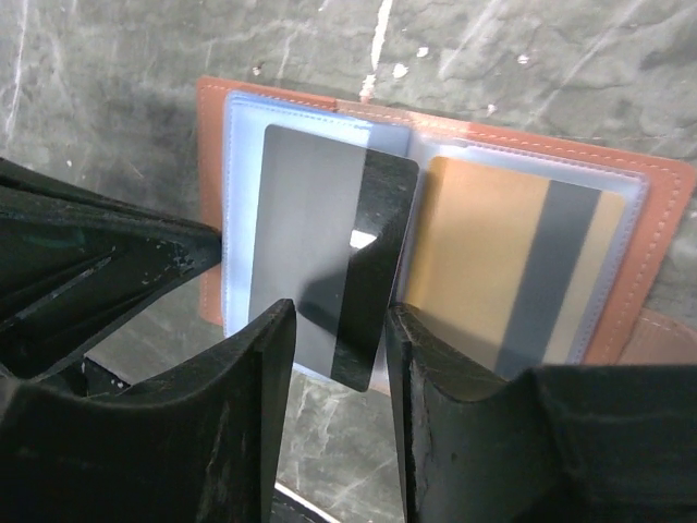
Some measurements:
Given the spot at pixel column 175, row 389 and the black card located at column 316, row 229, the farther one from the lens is the black card located at column 316, row 229.
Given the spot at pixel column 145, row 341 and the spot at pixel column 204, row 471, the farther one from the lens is the spot at pixel column 145, row 341.
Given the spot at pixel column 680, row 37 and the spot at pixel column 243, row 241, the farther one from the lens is the spot at pixel column 243, row 241.
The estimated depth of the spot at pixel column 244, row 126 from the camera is 14.3 cm.
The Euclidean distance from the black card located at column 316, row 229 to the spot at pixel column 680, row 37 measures 11.0 cm.
